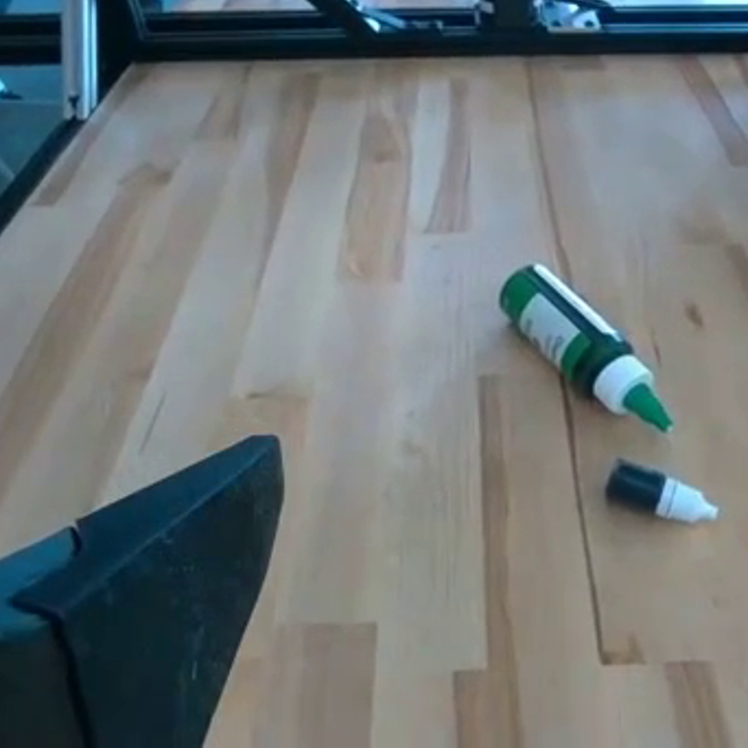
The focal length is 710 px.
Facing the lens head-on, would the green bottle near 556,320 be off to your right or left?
Left.
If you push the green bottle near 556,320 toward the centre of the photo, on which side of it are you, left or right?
Right.
